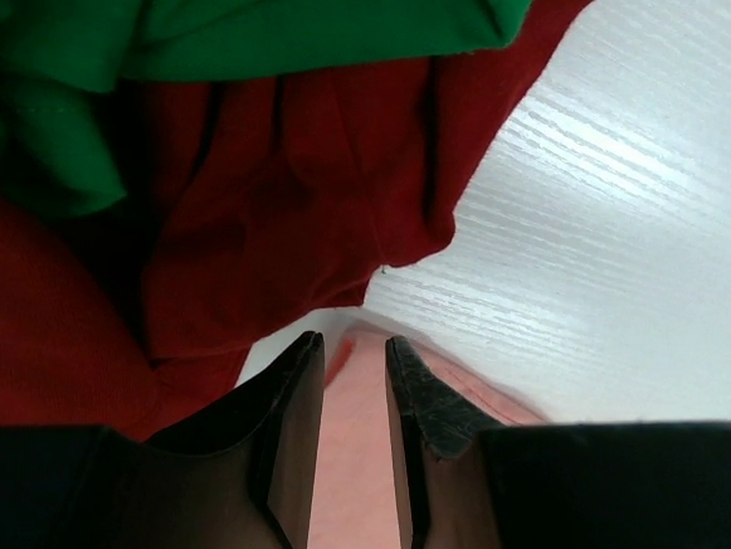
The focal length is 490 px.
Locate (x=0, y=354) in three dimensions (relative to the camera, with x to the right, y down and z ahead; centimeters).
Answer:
(-7.5, 1.6, 10.1)

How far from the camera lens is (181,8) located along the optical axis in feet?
0.268

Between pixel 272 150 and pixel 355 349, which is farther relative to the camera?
pixel 355 349

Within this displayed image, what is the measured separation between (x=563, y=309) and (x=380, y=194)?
102mm

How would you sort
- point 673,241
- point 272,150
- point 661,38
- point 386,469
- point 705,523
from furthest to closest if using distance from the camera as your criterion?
point 386,469 > point 673,241 > point 661,38 > point 272,150 > point 705,523

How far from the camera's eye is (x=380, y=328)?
0.179 meters

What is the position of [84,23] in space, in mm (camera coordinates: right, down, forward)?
(-42, -38, 75)

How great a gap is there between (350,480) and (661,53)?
193mm

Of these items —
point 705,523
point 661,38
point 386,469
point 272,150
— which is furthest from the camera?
point 386,469

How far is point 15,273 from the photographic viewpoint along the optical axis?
9.0 cm

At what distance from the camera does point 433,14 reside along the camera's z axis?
0.260 ft

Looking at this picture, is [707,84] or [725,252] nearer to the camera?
[707,84]

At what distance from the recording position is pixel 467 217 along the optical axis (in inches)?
6.41

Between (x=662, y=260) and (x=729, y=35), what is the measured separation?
72 mm

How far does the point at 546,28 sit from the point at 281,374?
9.3 centimetres

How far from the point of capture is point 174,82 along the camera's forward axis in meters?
0.102

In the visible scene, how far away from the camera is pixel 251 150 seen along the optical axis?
0.373 ft

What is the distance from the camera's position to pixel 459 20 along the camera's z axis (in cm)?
7.9

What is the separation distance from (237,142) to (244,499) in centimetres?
7.8

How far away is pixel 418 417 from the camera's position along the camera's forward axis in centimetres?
8.2

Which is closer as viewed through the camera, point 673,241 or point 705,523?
point 705,523

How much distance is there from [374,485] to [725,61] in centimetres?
20.0

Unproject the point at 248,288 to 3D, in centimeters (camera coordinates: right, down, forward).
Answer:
(-2.9, 0.4, 12.1)
